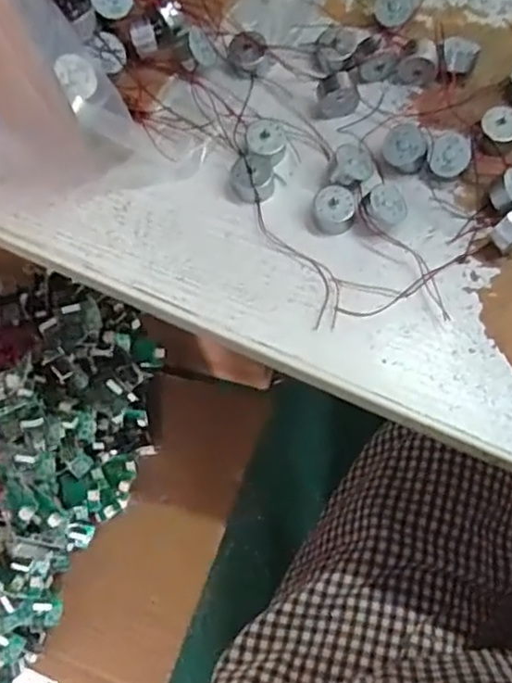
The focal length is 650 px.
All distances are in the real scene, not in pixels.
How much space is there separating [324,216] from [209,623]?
2.526 feet

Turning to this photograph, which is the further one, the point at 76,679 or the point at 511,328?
the point at 76,679

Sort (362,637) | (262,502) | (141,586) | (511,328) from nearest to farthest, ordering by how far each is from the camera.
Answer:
(511,328), (362,637), (141,586), (262,502)

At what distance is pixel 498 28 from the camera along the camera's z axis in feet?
1.36

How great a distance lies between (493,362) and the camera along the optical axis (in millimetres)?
338

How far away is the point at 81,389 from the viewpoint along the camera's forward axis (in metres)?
0.48

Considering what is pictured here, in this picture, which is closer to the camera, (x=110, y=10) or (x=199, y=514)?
(x=110, y=10)

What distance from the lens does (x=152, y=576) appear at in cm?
49.8

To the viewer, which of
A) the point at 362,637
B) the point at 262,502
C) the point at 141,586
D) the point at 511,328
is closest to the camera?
the point at 511,328

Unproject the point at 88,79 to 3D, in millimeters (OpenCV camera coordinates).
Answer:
(-96, -151, 392)

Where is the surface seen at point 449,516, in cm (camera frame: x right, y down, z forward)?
(14.9, 13.5, 48.4)

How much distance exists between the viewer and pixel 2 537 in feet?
1.49

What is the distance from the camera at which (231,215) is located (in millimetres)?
378

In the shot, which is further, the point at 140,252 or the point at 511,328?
the point at 140,252

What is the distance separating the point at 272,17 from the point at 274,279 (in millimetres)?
176

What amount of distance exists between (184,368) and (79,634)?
222 millimetres

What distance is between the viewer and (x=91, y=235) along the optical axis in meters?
0.38

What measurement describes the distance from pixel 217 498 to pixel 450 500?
0.599ft

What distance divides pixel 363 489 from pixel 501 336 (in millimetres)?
230

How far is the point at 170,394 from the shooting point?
553mm

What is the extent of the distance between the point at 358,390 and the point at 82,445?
226 millimetres

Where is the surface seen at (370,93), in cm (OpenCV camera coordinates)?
(7.0, -15.0, 39.9)

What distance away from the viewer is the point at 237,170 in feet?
1.23
